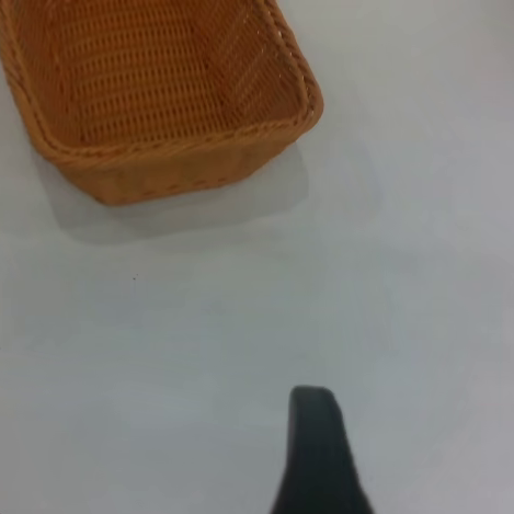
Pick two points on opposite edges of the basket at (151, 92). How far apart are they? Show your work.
Actual size ≈ 20.2 cm
Edges: (15, 103), (323, 103)
Size in pixels = 323 - 15 = 308 px
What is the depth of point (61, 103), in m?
0.518
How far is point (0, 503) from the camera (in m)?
0.401
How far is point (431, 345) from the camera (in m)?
0.466
